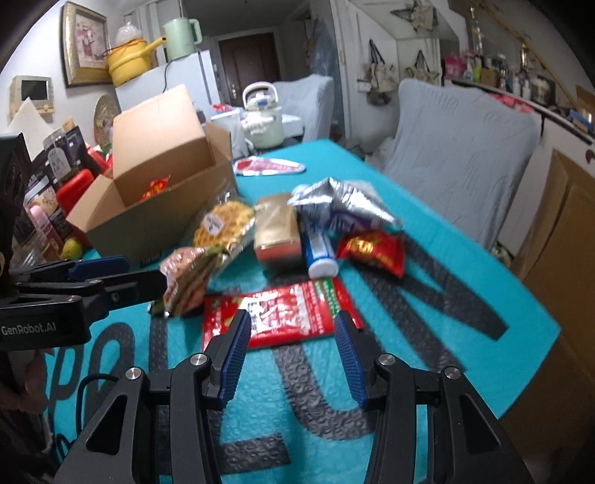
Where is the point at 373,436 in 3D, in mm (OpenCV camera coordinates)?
(52, 117, 106)

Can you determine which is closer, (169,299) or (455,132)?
(169,299)

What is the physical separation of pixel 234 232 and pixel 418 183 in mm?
518

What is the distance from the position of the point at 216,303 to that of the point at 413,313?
0.177 metres

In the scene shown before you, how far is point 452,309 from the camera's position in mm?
159

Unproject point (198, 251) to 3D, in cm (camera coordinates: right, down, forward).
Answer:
(-8.1, -0.2, 18.7)

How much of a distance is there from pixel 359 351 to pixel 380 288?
0.126 meters

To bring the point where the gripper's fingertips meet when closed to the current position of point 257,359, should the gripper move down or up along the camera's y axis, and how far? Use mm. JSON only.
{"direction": "down", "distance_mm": 46}

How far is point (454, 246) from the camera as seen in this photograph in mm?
207

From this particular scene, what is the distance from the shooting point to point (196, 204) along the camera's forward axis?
0.275 meters

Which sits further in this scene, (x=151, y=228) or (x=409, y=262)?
(x=151, y=228)

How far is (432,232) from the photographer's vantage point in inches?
9.12

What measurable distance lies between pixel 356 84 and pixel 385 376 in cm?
212.1

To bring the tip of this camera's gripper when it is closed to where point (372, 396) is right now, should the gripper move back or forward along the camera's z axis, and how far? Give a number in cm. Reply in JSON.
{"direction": "back", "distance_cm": 6.6}

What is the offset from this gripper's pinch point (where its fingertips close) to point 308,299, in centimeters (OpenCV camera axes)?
(1.2, 0.1, 6.0)

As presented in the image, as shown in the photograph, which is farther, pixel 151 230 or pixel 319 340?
pixel 151 230

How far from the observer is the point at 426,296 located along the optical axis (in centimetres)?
17.8

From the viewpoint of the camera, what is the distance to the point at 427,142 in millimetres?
478

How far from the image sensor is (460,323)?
146mm

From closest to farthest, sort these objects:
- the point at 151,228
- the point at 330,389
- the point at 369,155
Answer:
the point at 330,389 < the point at 151,228 < the point at 369,155

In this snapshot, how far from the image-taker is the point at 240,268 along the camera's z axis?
0.242 meters

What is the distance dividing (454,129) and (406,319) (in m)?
0.528

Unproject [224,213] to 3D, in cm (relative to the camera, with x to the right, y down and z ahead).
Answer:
(-7.6, -4.5, 24.6)

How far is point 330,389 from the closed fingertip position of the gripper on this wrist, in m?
0.065

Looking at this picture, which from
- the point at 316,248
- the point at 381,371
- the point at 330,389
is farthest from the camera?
the point at 316,248

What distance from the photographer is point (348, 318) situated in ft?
0.357

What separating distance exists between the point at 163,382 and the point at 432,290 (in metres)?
0.210
